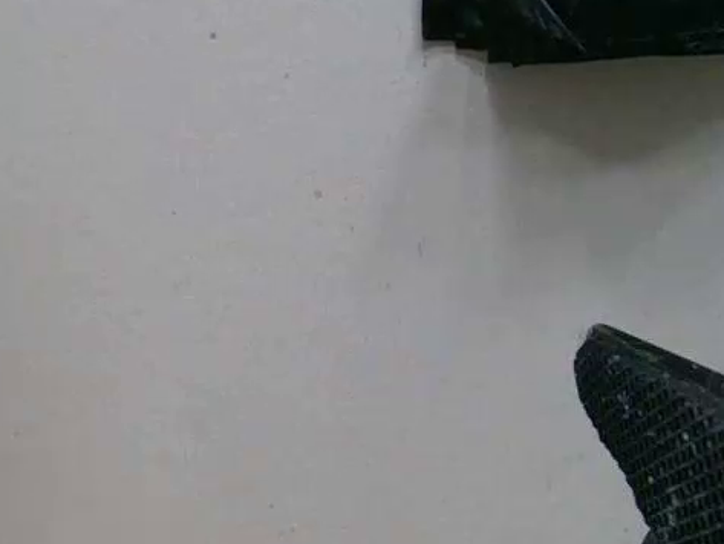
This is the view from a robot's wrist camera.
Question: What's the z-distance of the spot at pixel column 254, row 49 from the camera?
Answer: about 54.4 centimeters

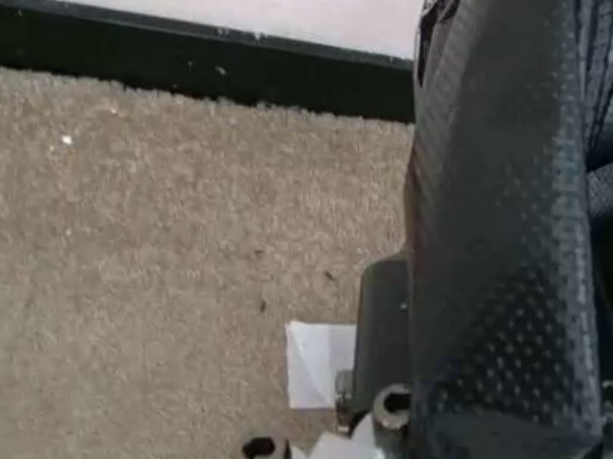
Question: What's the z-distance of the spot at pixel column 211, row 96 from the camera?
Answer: about 62.3 centimeters

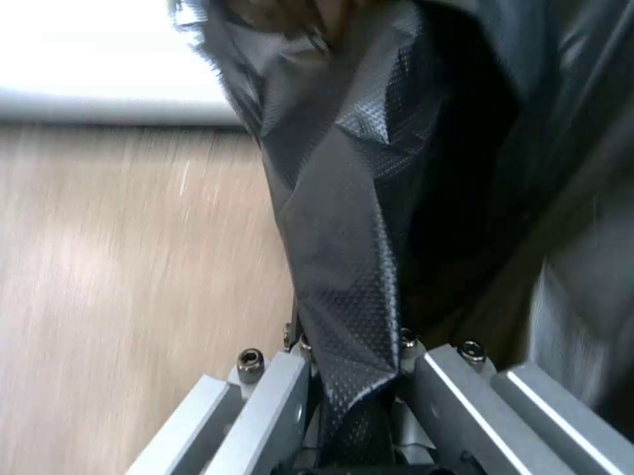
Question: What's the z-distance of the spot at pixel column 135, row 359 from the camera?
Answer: about 36.3 centimeters

